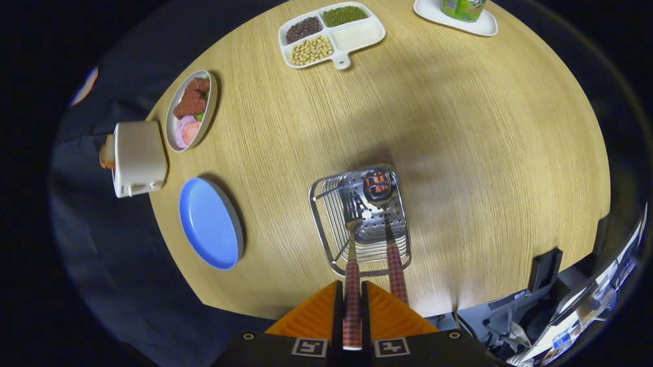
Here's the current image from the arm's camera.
**Work out how far point [250, 232] is from the camera's viewpoint. In mm, please. No need to be exact.**
It's about 353 mm away.

**Work out how far point [460, 129] is from the camera's viewpoint. In mm, please. No need to be exact.**
It's about 213 mm away.

**Work out how far point [505, 294] is from the camera's viewpoint. In mm, please. No need to be exact.**
It's about 205 mm away.

**Work out how far point [388, 130] is from the camera's viewpoint. In mm, please. No need to be exact.**
It's about 247 mm away.

**Work out how far point [451, 208] is from the camera's viewpoint. In mm, please. No need to be exact.**
It's about 233 mm away.

**Work out how far point [510, 105] is from the camera's viewpoint. In mm, please. No need to be exact.**
It's about 176 mm away.

**Is distance camera to point [213, 123] smaller than 200 mm? True or false?**
false

**For the log: distance between point [388, 130] and point [451, 208]? In mm, please. No need to be exact.**
My estimate is 141 mm.

